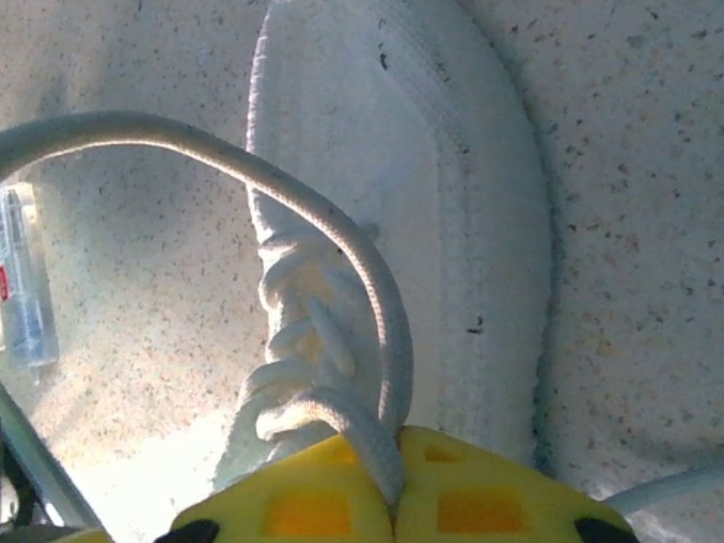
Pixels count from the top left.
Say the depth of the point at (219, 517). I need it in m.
0.067 metres

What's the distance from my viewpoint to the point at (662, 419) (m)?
0.145 metres

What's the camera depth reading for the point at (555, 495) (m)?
0.069 metres

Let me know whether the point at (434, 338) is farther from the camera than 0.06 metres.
yes

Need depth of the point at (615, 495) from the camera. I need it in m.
0.154 metres

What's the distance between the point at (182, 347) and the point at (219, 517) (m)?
0.233 metres

